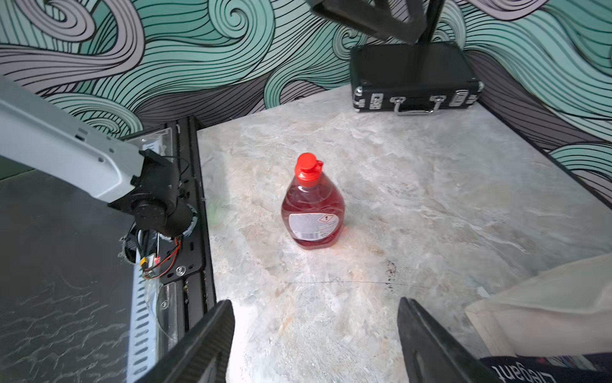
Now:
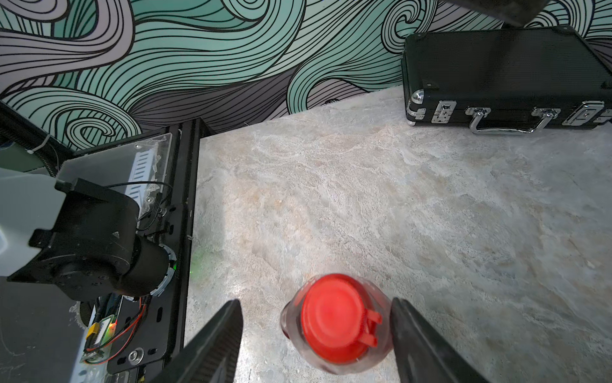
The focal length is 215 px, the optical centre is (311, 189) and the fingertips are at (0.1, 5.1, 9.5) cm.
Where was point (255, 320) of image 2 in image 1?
[259, 241]
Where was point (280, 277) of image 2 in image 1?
[273, 215]
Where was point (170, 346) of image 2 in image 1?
[203, 264]
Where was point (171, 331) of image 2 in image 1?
[202, 255]
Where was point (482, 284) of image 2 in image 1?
[399, 202]
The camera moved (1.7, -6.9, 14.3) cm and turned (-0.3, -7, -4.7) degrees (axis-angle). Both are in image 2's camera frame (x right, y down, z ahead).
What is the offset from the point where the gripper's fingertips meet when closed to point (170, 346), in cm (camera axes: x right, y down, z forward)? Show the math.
Same point in image 1: (203, 264)
Lens distortion: small
With the camera's turn undone = (203, 264) rotated by (0.3, 7, 4.7) degrees = (229, 251)
Parallax in y = 251 - 346 = -95 px
Pixels from centre = 251 - 189 = 62 px
Depth = (focal length × move down - pixels from centre × move ahead) / parallax = (215 × (-6.9) - 62 × 14.3) / (-95) = (-1483.5 - 886.6) / (-95) = -2370.1 / (-95) = 24.9 cm
Right of the camera ≈ -16.4 cm
Down from the camera ≈ 17.0 cm
Offset = (right, down, depth) - fingertips = (-16.4, 17.0, 24.9) - (0.1, 5.1, 9.5) = (-16.5, 11.9, 15.4) cm
If I closed now, would that point be between the fingertips? no
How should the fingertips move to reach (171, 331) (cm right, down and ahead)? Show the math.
Same point in image 1: (202, 255)
Lens distortion: small
With the camera's turn undone = (202, 255) rotated by (0.3, 7, 4.7) degrees = (229, 243)
Parallax in y = 243 - 331 = -88 px
Pixels from centre = 243 - 189 = 54 px
Depth = (focal length × move down - pixels from centre × move ahead) / parallax = (215 × (-6.9) - 54 × 14.3) / (-88) = (-1483.5 - 772.2) / (-88) = -2255.7 / (-88) = 25.6 cm
Right of the camera ≈ -16.7 cm
Down from the camera ≈ 15.8 cm
Offset = (right, down, depth) - fingertips = (-16.7, 15.8, 25.6) - (0.1, 5.1, 9.5) = (-16.8, 10.7, 16.1) cm
If I closed now, would that point be between the fingertips? no
